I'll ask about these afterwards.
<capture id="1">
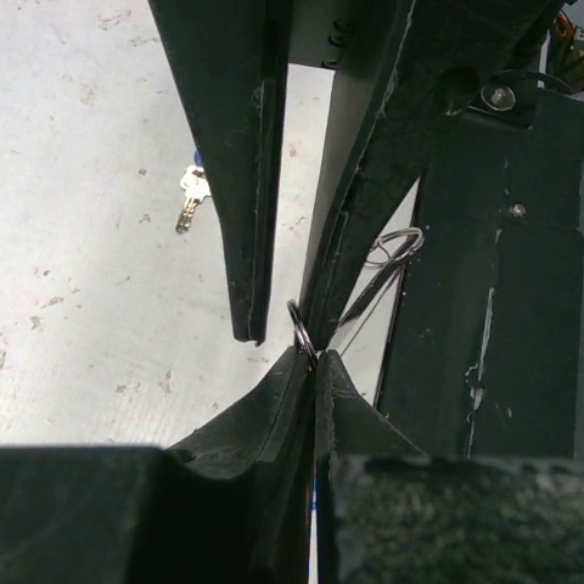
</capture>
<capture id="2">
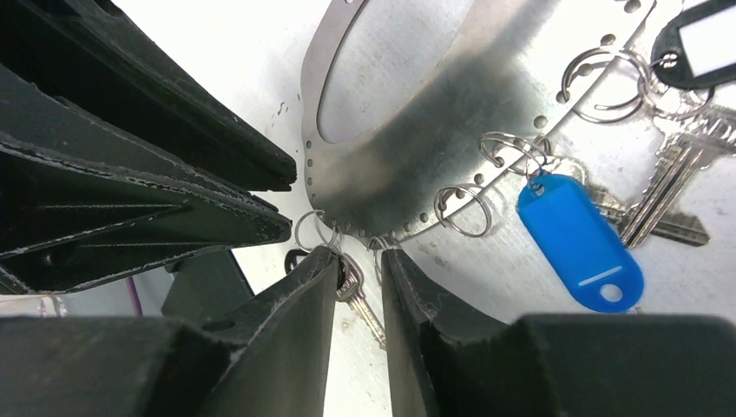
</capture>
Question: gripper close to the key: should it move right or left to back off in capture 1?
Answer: right

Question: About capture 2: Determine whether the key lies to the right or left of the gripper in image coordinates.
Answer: right

